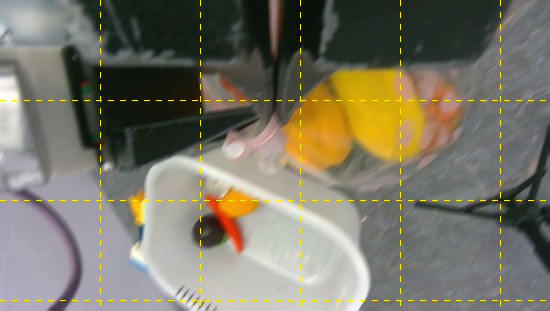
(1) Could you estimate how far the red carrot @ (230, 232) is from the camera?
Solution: About 21.9 inches
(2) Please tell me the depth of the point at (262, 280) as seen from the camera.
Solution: About 21.8 inches
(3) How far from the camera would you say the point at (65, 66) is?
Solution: About 5.2 inches
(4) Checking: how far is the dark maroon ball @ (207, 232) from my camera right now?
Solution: About 21.4 inches
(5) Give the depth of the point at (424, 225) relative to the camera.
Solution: About 16.8 inches
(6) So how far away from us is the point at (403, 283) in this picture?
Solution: About 18.7 inches
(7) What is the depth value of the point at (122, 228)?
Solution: About 29.9 inches
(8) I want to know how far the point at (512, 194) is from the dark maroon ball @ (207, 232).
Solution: About 18.9 inches
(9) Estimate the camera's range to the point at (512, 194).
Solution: About 13.9 inches
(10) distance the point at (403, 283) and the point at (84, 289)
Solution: About 27.1 inches
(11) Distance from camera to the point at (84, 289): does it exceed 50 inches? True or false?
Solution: False
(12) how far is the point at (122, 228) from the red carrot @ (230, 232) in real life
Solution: About 15.1 inches
